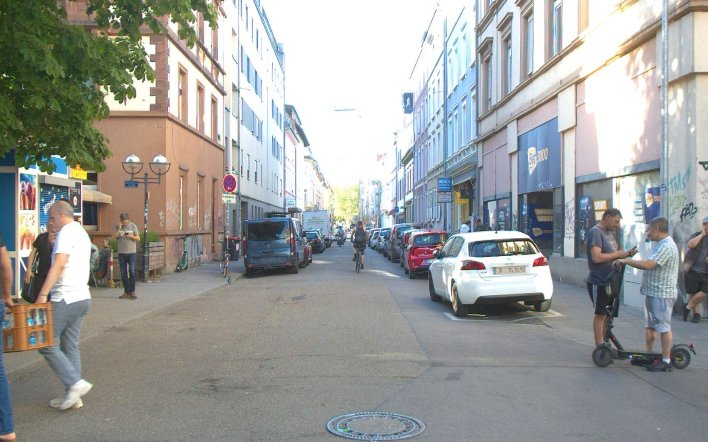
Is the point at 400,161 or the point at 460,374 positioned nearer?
the point at 460,374

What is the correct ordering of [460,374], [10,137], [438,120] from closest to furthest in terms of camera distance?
1. [460,374]
2. [10,137]
3. [438,120]

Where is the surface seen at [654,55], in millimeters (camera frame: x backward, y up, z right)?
(-12978, 2989, 5700)

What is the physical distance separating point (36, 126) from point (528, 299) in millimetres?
9010

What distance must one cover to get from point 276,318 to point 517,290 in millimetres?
4237

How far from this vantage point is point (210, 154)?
30.0 m

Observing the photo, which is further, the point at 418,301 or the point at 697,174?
the point at 418,301

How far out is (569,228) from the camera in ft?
59.2

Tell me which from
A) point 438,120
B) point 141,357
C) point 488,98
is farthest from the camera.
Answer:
point 438,120

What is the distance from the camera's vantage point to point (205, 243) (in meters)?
29.1

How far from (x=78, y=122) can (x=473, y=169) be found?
73.5 feet

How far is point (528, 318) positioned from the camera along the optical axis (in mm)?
12002

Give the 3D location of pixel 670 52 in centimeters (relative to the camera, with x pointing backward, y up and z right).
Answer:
(-1185, 278, 548)

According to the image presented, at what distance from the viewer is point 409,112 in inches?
2812

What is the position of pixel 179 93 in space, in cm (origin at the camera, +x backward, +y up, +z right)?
(-2461, 430, -619)

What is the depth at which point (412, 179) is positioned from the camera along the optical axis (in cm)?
6369

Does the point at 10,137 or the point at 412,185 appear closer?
the point at 10,137

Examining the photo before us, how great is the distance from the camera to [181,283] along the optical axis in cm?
1967

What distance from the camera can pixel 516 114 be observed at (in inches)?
900

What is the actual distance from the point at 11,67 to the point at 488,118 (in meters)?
20.4

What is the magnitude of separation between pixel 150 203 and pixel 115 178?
1.39 metres

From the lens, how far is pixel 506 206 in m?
25.0

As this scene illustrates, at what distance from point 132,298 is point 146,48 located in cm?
567
